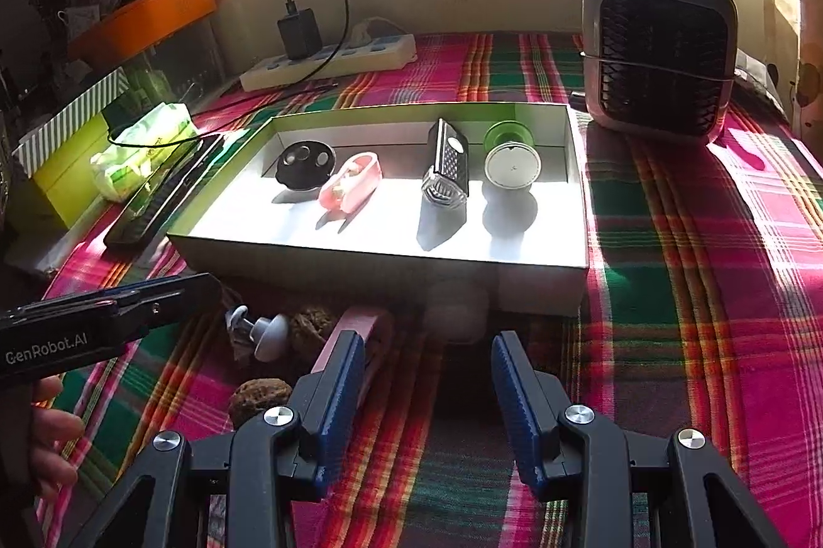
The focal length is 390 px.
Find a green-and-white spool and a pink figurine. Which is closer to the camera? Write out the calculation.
Green-and-white spool: at (512, 164), depth ≈ 22.5 cm
Pink figurine: at (358, 175), depth ≈ 24.9 cm
Depths: 22.5 < 24.9
Closer: green-and-white spool
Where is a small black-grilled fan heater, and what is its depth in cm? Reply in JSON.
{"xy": [659, 28], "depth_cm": 19.4}
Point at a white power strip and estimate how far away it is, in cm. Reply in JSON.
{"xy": [393, 51], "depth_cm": 42.0}
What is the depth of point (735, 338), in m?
0.14
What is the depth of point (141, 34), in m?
0.38
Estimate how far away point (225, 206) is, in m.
0.26
